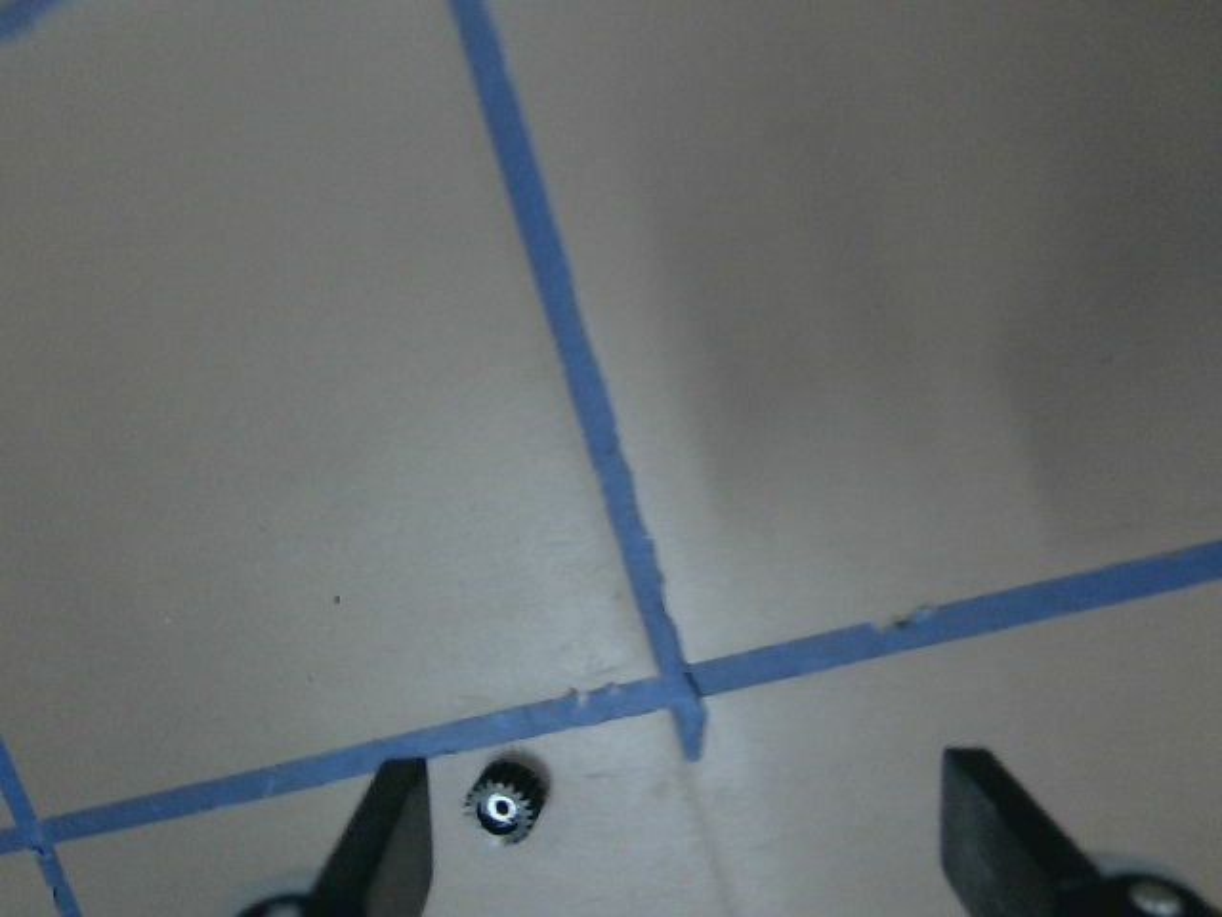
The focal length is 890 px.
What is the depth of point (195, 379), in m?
0.295
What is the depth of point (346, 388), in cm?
28.3
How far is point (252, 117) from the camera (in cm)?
27.5
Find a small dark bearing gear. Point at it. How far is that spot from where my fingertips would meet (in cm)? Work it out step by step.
Where the fingertips would meet: at (680, 778), depth ~ 16.0 cm
Small dark bearing gear: at (506, 797), depth ~ 29.0 cm
Forward = object depth - fingertip depth = 29.0 - 16.0 = 13.0 cm
Right of the fingertips ~ -4.7 cm
Down from the fingertips ~ 5.3 cm
Straight-line distance = sqrt(forward**2 + right**2 + down**2) = sqrt(13.0**2 + (-4.7)**2 + 5.3**2) = 14.8 cm
